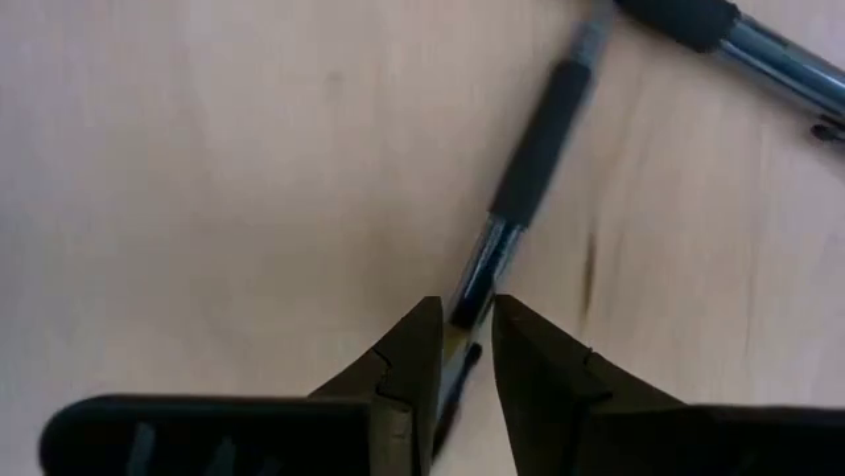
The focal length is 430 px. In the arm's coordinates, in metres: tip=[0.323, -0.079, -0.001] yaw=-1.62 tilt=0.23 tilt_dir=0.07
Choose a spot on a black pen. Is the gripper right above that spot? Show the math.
Black pen: pixel (518, 198)
Where the gripper would land: (465, 313)
Error right in the picture ≈ 0.014 m
Error up in the picture ≈ 0.030 m
Picture right, in the arm's axes = (cos(yaw), sin(yaw)) = (cos(-1.62), sin(-1.62)) = (-0.049, -0.999)
Picture up, in the arm's axes = (-sin(yaw), cos(yaw)) = (0.999, -0.049)
Move = error right · picture right + error up · picture up = 0.014 · (-0.049, -0.999) + 0.030 · (0.999, -0.049) = (0.029, -0.015) m
Goal = tip + move = (0.323, -0.079) + (0.029, -0.015) = (0.352, -0.094) m
Distance to move = √(0.029² + (-0.015)²) = 0.033 m
Lined up (within 0.02 m)? 0.033 ≥ 0.02, so no
